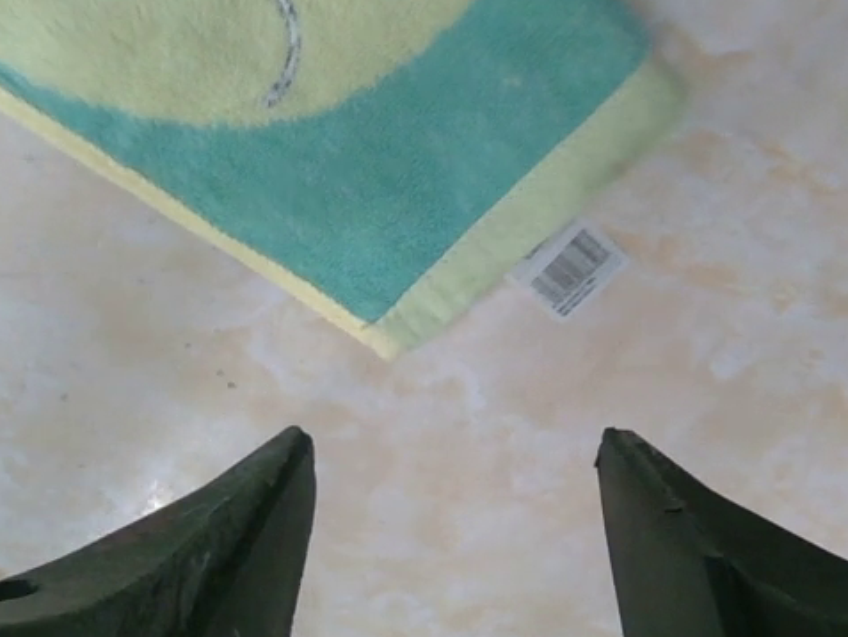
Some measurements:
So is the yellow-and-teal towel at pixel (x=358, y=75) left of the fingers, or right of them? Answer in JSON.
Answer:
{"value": "left"}
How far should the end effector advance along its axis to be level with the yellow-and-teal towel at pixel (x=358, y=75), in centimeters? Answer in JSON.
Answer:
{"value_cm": 10.0}
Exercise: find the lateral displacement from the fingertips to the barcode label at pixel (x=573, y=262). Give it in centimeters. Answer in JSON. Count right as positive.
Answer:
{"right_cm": 3.2}
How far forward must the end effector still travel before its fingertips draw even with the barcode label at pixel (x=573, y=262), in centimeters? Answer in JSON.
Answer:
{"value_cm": 8.8}
